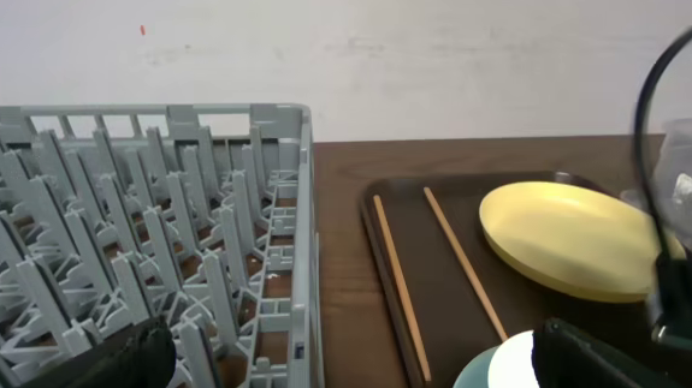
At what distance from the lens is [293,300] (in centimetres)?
18.9

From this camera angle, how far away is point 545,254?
0.373 m

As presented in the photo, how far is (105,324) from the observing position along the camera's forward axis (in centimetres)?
27.9

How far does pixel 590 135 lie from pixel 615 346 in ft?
1.538

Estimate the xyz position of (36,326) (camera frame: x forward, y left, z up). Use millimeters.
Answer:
(277, 221, -95)

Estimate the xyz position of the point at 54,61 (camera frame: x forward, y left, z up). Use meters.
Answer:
(0.513, 0.379, 0.172)

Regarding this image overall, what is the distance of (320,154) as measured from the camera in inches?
22.70

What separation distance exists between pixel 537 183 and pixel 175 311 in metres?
0.406

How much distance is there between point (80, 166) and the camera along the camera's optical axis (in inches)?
15.69

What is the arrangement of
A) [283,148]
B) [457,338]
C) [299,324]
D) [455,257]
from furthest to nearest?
[283,148]
[455,257]
[457,338]
[299,324]

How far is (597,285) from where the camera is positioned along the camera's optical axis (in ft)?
1.095

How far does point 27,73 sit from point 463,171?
593mm

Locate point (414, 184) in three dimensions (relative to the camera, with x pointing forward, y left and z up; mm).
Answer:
(488, -86, 12)

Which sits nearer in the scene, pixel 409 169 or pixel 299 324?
pixel 299 324

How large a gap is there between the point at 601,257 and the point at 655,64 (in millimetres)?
401

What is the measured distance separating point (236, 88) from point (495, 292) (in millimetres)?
427

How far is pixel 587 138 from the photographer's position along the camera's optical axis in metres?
0.631

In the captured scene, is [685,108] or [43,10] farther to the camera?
[685,108]

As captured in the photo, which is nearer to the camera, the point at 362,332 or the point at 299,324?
the point at 299,324

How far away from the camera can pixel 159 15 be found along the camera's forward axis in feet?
1.633

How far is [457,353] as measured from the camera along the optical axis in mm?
280

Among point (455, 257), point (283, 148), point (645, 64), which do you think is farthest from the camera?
point (645, 64)

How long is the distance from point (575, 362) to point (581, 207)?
0.422 metres
